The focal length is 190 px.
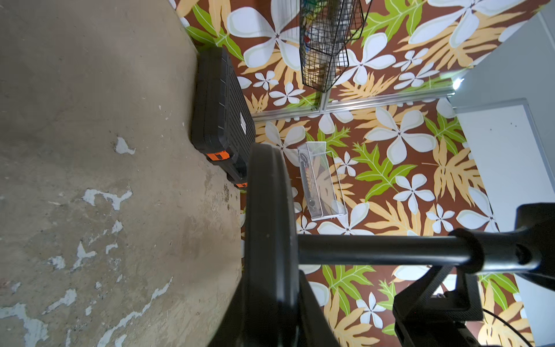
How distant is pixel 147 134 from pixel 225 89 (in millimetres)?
230

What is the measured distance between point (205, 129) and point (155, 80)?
4.72 inches

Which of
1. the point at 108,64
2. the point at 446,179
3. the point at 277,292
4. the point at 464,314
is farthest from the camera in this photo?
the point at 446,179

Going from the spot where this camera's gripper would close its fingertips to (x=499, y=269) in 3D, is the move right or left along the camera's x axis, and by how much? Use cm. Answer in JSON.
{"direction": "right", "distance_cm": 13.3}

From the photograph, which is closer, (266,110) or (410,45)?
(410,45)

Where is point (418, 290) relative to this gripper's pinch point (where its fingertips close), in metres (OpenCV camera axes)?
(0.124, 0.047, 0.073)

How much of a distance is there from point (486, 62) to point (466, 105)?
16.3 centimetres

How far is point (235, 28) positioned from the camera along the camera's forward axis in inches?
20.47

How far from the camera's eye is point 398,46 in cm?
60.9

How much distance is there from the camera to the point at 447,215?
0.724 m

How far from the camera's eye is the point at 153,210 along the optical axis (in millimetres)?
307

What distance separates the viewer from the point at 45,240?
0.570 feet

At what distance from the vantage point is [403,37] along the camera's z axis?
0.579 metres

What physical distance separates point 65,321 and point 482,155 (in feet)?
3.901

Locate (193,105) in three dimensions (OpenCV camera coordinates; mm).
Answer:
(-197, -148, 469)

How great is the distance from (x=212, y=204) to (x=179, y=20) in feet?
1.351

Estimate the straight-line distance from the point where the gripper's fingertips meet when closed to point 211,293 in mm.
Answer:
469

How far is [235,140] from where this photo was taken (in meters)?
0.516

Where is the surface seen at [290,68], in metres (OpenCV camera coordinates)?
(0.051, -0.330, 0.671)

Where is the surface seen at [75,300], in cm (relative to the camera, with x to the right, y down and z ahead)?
(-19.9, 12.0, 19.2)

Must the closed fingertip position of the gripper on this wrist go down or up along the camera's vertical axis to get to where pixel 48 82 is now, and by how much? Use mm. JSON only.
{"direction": "up", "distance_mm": 129}

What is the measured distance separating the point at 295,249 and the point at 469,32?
870 millimetres

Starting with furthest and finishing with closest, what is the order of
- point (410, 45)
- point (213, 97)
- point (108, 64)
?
point (410, 45) → point (213, 97) → point (108, 64)

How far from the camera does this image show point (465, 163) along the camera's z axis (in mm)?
764

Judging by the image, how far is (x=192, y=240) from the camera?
41.3cm

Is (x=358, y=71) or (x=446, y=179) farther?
(x=446, y=179)

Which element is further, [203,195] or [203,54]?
[203,54]
